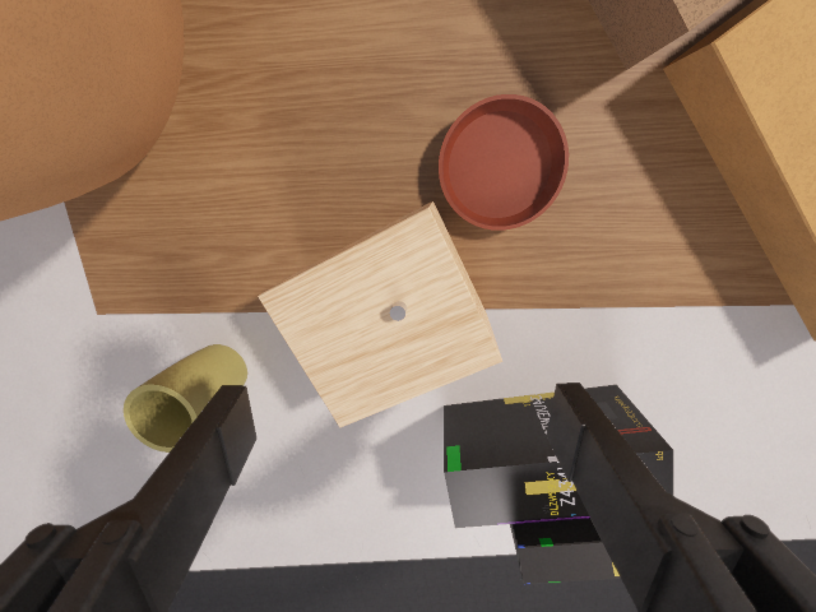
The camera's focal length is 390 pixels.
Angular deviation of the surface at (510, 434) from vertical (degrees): 0 deg
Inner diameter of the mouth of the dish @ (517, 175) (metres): 0.06 meters
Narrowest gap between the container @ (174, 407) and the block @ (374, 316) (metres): 0.07 meters
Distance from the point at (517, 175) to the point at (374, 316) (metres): 0.11 meters
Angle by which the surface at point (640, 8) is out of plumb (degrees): 0 deg
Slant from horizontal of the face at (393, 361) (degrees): 0 deg
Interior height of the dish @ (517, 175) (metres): 0.01 meters
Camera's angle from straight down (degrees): 18 deg
